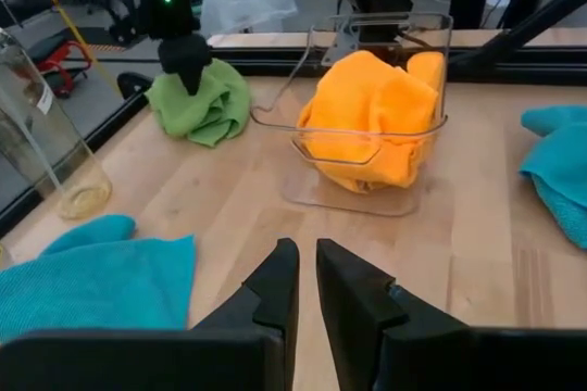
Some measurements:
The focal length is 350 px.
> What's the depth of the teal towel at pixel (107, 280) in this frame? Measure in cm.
30.3 centimetres
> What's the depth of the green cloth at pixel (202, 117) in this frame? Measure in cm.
49.7 centimetres
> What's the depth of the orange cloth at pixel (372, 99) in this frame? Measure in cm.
36.5 centimetres
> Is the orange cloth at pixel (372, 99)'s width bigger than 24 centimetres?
no
